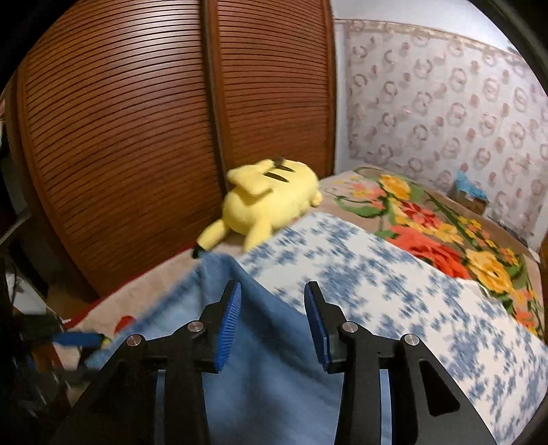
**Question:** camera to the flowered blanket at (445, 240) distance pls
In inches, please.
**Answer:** 27.0 in

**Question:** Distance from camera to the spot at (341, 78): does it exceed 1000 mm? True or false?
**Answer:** true

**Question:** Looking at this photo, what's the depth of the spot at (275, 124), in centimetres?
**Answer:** 76.0 cm

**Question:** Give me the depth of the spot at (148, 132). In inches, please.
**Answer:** 18.5 in

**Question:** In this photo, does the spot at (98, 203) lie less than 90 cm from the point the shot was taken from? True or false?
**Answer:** true

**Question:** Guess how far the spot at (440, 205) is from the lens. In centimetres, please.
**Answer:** 90.4 cm

